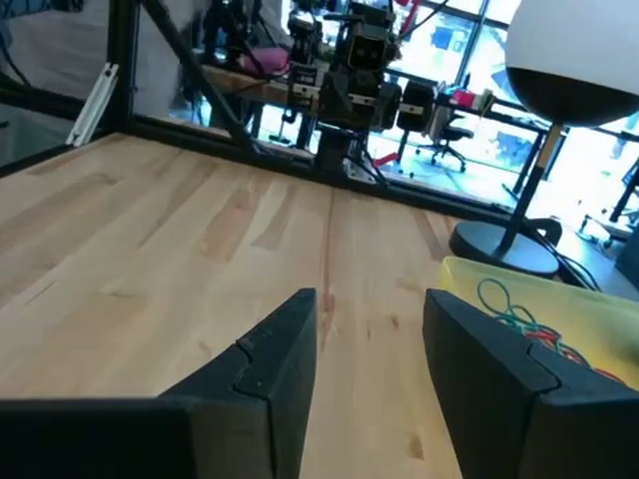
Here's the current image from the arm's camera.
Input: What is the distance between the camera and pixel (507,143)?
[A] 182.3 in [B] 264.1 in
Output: [A]
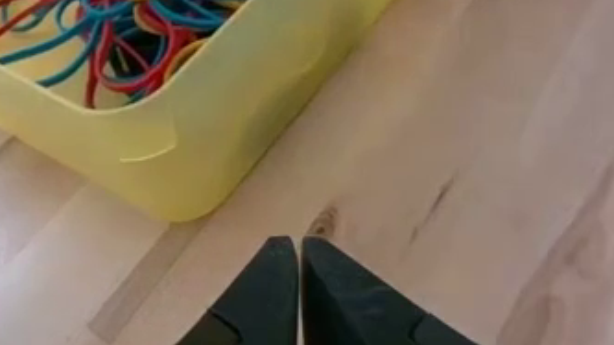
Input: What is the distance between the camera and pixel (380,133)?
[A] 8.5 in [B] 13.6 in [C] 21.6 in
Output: [A]
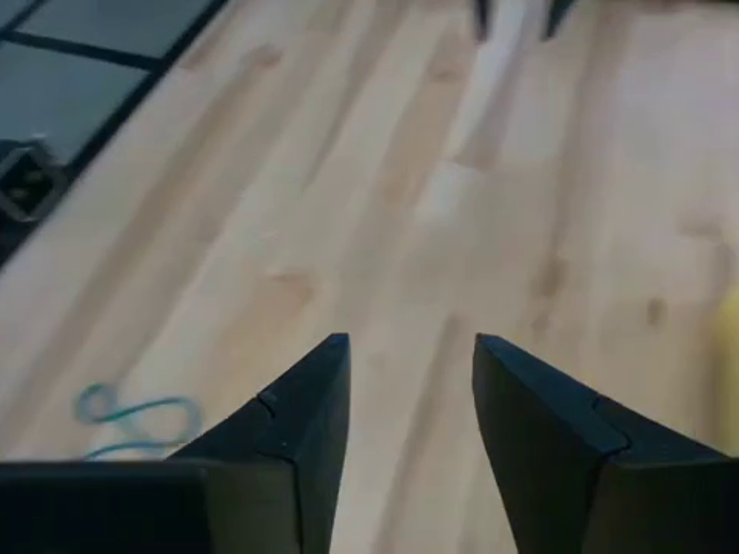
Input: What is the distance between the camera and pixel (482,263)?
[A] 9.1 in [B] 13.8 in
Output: [B]
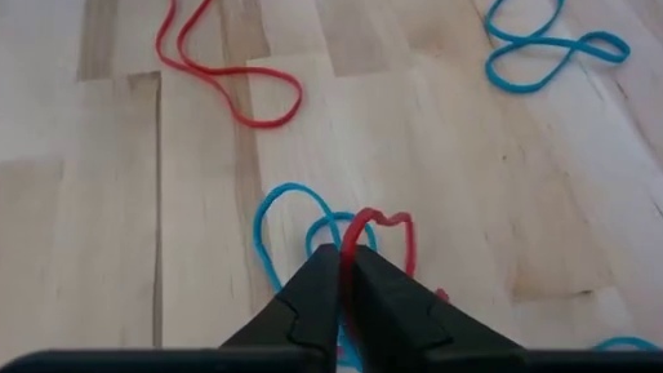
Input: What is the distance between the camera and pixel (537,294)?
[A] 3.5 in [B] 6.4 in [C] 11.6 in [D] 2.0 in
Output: [B]
